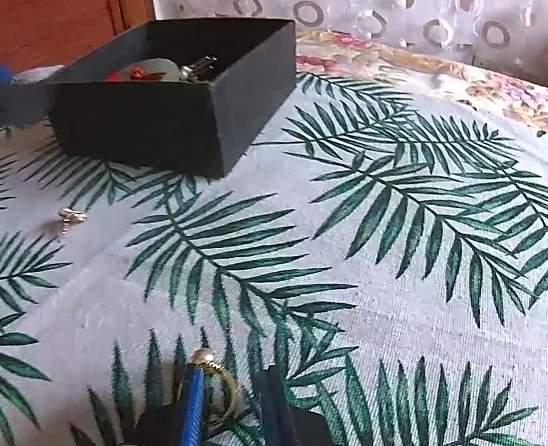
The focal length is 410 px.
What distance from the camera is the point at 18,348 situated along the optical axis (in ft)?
0.453

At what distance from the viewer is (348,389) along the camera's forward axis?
127 millimetres

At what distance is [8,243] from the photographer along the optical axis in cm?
18.7

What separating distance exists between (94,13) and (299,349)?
134.8cm

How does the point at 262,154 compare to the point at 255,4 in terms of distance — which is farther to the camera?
the point at 255,4

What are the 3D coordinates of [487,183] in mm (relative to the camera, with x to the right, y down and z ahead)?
(124, -26, 213)

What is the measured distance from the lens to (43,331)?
0.145 metres

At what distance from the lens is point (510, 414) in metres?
0.115

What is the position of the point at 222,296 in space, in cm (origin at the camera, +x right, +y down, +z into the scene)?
(-2.0, 2.9, 15.8)

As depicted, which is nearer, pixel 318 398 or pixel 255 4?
pixel 318 398

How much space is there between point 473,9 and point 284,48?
1.860 metres

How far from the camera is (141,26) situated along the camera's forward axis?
0.290m

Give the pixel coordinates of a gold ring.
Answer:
[219,384]

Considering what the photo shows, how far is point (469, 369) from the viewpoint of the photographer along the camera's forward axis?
0.129 meters

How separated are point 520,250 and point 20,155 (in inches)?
12.85

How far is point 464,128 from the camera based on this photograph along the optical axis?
260 mm

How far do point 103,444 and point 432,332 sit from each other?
4.94 inches

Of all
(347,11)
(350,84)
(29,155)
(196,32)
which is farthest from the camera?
(347,11)
